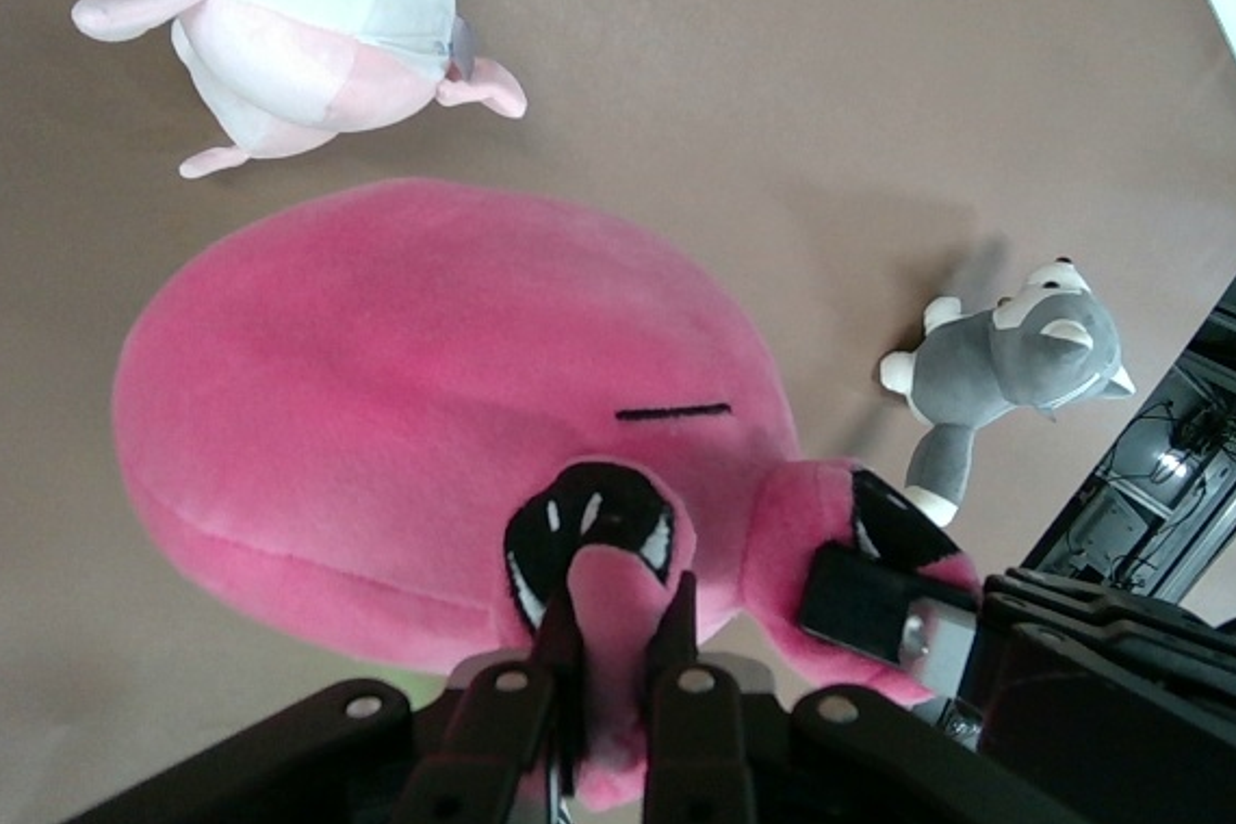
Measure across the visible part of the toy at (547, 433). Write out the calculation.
Physical size ~ 16.2 cm
Endpoints: (114, 409), (796, 447)
Apparent size = sqrt((796 - 114)**2 + (447 - 409)**2) = 683 px
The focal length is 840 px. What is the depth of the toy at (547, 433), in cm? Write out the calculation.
Distance = focal length * physical size / apparent size = 840 * 16.2 / 683 = 19.9 cm
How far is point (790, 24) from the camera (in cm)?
59.6
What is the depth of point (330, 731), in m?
0.11
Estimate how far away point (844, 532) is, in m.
0.20
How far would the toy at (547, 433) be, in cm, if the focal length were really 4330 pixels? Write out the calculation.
Distance = focal length * physical size / apparent size = 4330 * 16.2 / 683 = 102.7 cm
